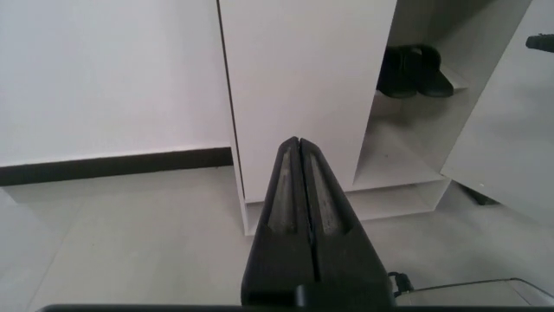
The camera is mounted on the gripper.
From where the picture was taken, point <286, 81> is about 33 cm away.
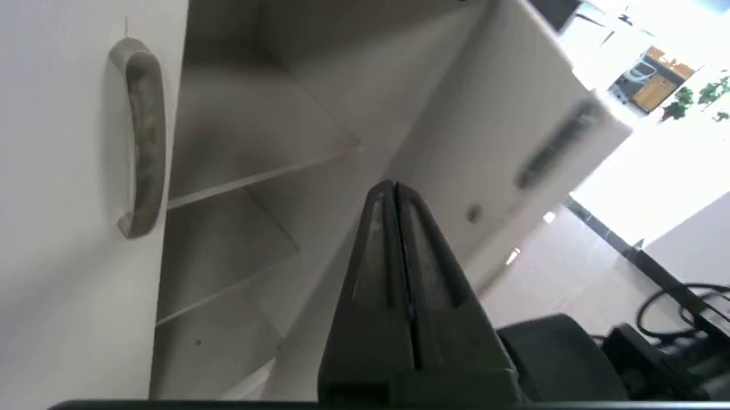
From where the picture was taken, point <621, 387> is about 29 cm away.
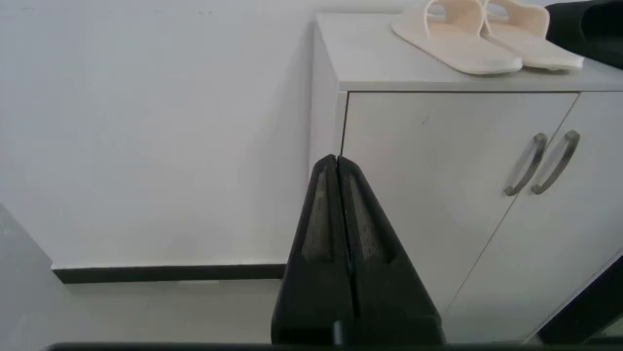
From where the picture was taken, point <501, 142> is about 25 cm away.
